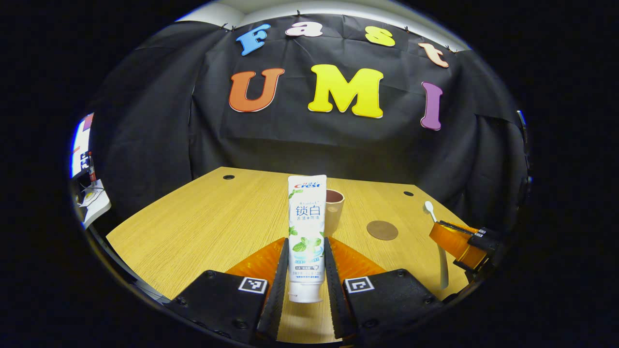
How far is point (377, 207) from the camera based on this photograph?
45.3cm

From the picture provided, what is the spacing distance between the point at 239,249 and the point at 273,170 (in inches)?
20.00

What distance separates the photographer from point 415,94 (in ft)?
1.637

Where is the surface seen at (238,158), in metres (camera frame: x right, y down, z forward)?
(-0.340, -0.104, 0.694)

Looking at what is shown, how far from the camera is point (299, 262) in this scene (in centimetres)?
10.8

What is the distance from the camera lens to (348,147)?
0.648 metres

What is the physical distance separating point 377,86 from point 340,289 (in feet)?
2.546

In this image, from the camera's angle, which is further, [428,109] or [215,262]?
[428,109]

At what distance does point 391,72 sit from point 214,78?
89.5 cm

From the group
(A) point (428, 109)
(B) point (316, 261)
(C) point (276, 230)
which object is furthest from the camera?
(A) point (428, 109)

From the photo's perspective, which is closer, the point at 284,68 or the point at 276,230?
the point at 276,230

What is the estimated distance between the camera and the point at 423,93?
483mm

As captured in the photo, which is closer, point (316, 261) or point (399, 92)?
point (316, 261)

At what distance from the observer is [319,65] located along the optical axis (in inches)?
21.29

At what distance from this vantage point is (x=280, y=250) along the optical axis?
0.377 feet

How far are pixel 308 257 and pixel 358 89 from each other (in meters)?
0.721

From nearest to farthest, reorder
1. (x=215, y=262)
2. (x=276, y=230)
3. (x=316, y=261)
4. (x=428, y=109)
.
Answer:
(x=316, y=261) → (x=215, y=262) → (x=276, y=230) → (x=428, y=109)

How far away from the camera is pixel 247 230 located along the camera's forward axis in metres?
0.307

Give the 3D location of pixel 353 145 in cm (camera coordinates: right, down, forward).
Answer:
(19.8, -16.0, 64.3)

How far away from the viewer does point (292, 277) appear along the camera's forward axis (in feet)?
0.336

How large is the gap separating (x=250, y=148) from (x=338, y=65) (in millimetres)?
621

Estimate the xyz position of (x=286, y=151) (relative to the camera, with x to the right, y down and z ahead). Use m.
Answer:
(-0.096, -0.135, 0.680)

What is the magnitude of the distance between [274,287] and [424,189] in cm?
89.5
